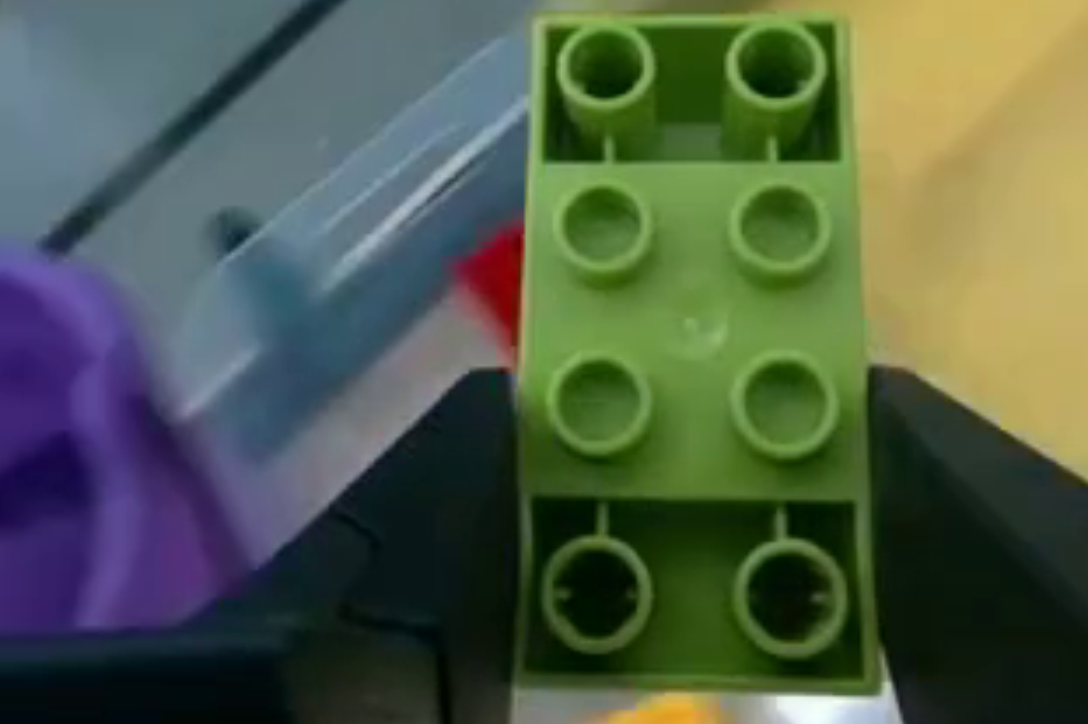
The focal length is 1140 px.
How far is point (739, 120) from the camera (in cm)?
10.9
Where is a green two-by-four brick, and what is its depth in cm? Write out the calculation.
Pixel: (690, 348)
Edges: (699, 15), (699, 690)
Size in pixels = 690 - 15 = 675 px
True size ≈ 6.1 cm
Distance from the camera = focal length * true size / size in pixels = 1140 * 6.1 / 675 = 10.3 cm
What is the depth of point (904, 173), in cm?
34.0
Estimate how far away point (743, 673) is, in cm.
9.5
